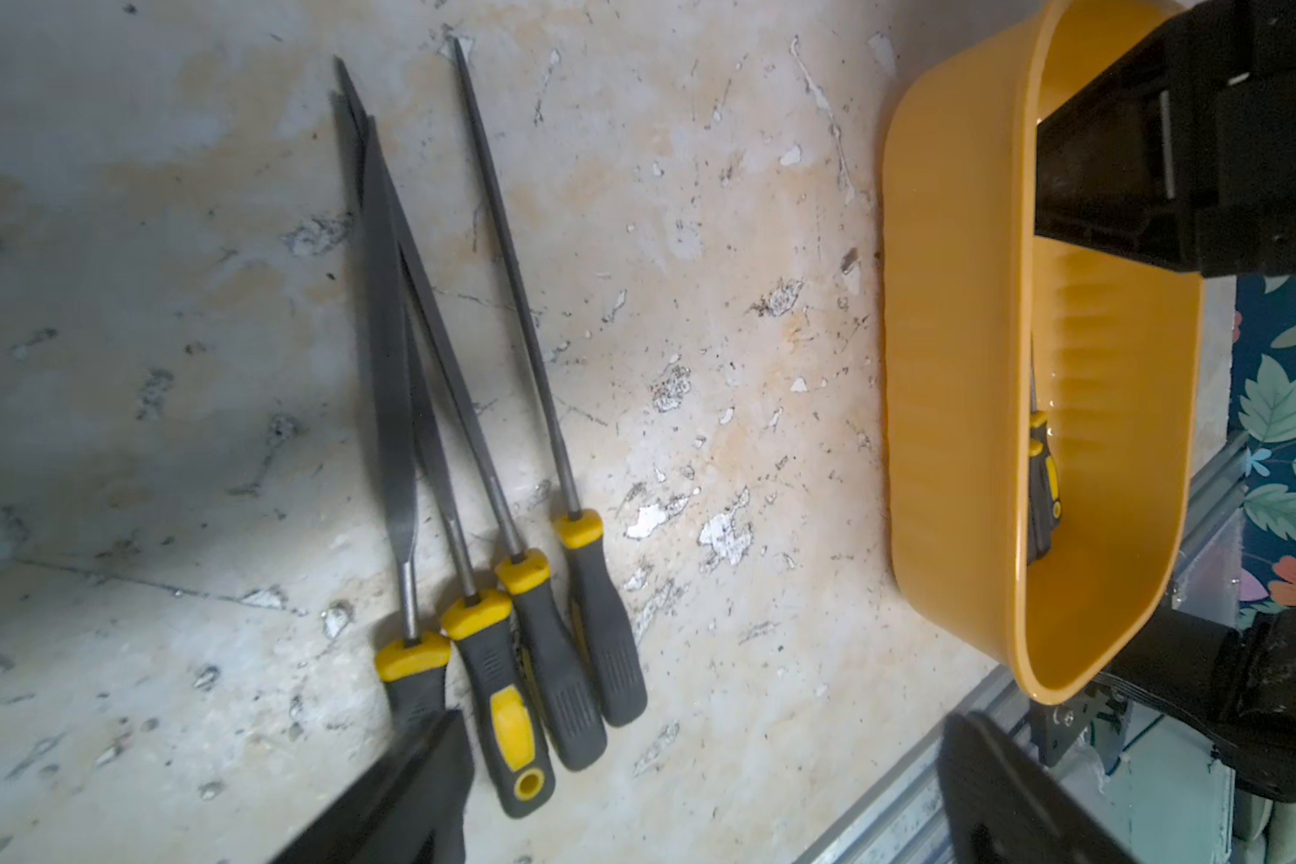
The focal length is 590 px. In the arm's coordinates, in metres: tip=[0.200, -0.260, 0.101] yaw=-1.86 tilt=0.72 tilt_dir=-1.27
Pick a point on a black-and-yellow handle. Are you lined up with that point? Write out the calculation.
Black-and-yellow handle: pixel (599, 618)
Going straight down, the gripper lands at: (550, 589)
Gap right in the picture ≈ 0.014 m
Gap up in the picture ≈ -0.012 m
Picture right, in the arm's axes = (cos(yaw), sin(yaw)) = (cos(-1.86), sin(-1.86)) = (-0.285, -0.958)
Picture up, in the arm's axes = (-sin(yaw), cos(yaw)) = (0.958, -0.285)
Move = gap right × picture right + gap up × picture up = 0.014 × (-0.285, -0.958) + (-0.012) × (0.958, -0.285) = (-0.015, -0.010) m
Goal = tip + move = (0.200, -0.260) + (-0.015, -0.010) = (0.185, -0.270) m
Length of the move = √((-0.015)² + (-0.010)²) = 0.018 m
Lined up (within 0.02 m)? 0.018 < 0.02, so yes
